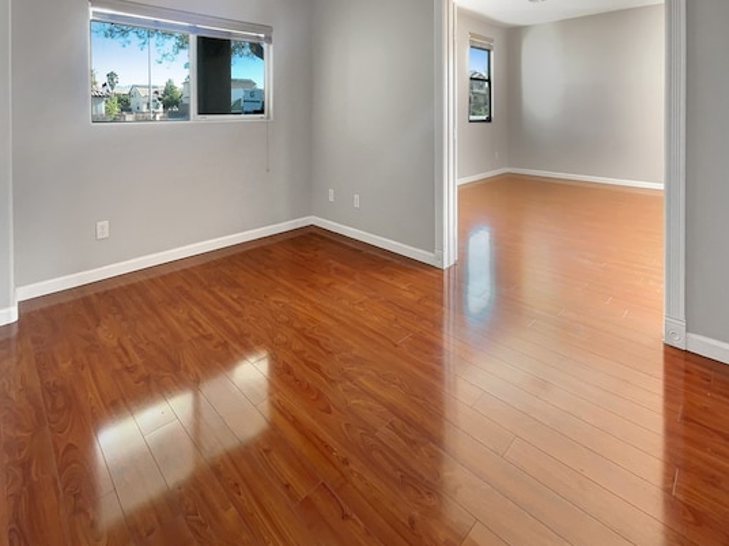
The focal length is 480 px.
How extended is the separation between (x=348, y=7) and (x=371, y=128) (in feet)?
3.60

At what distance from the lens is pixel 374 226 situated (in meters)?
4.40

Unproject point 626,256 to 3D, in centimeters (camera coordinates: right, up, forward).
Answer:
(219, 14, 392)

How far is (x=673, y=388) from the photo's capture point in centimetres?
208

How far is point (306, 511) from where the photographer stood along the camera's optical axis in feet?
4.97

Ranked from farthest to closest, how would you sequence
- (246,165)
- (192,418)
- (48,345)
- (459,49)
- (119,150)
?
(459,49), (246,165), (119,150), (48,345), (192,418)

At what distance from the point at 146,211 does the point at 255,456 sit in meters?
2.74

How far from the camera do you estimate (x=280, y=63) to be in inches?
178

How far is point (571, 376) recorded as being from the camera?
87.8 inches

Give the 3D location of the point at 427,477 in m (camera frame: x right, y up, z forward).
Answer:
(0.22, -0.69, 1.64)

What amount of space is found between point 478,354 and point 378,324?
639 mm

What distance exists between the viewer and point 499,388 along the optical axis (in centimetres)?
215

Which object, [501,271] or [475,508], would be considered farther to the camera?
[501,271]

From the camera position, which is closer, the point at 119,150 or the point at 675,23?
the point at 675,23

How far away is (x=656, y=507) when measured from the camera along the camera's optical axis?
146 cm

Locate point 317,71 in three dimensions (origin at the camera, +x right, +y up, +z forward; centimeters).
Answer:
(-46, 198, 469)

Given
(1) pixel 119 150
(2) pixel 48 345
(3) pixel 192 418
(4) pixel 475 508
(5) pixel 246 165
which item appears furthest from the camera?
(5) pixel 246 165

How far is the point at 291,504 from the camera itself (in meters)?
1.54

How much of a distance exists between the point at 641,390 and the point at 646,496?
0.69m

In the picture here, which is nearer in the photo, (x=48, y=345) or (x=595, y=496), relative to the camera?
(x=595, y=496)

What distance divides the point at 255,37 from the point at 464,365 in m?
3.51

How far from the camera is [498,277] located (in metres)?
3.57

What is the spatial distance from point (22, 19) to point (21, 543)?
3054 millimetres
